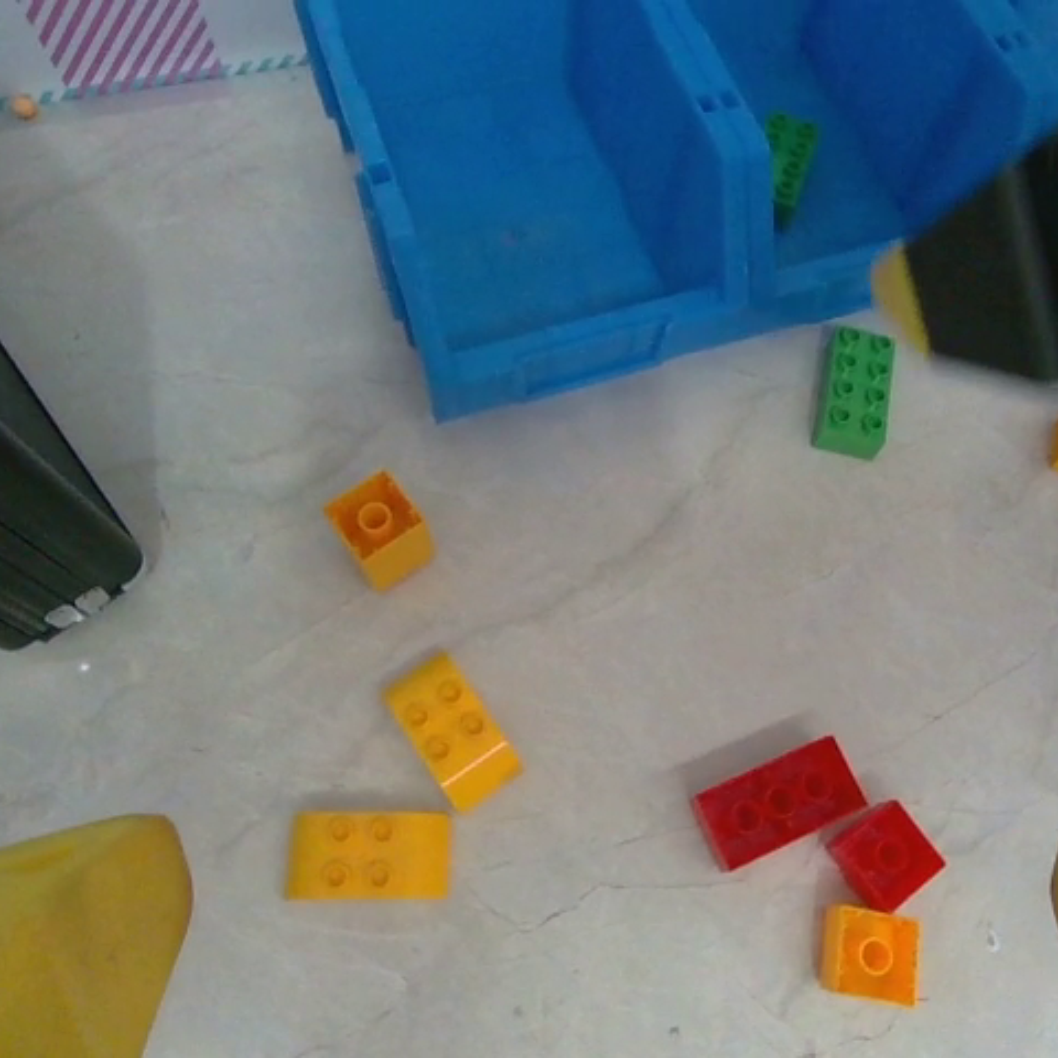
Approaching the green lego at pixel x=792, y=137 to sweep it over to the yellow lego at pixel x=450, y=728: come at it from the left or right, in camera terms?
right

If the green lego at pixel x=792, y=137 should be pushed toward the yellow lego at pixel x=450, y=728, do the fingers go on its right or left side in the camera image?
right

